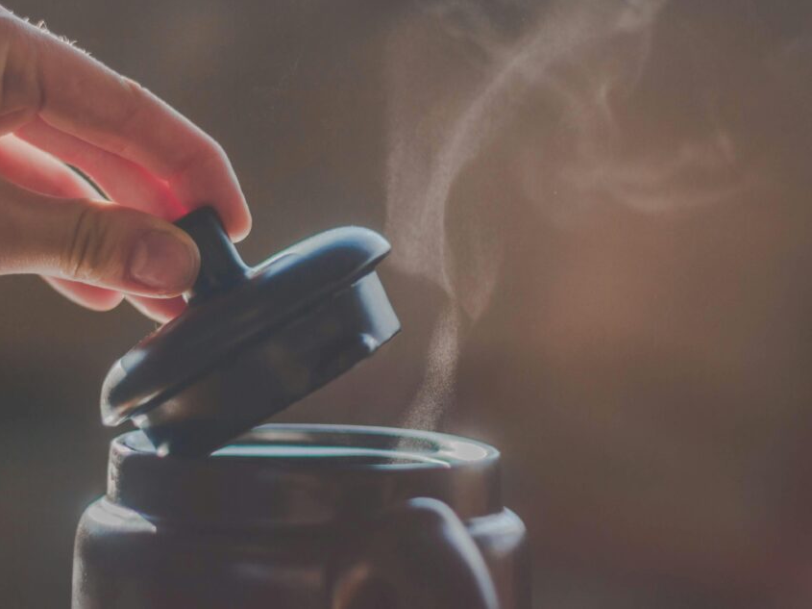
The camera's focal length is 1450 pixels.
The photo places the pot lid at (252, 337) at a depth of 0.41 metres.
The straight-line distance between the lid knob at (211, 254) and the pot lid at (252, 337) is 0.06 metres.
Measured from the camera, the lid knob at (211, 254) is 0.46 metres away.
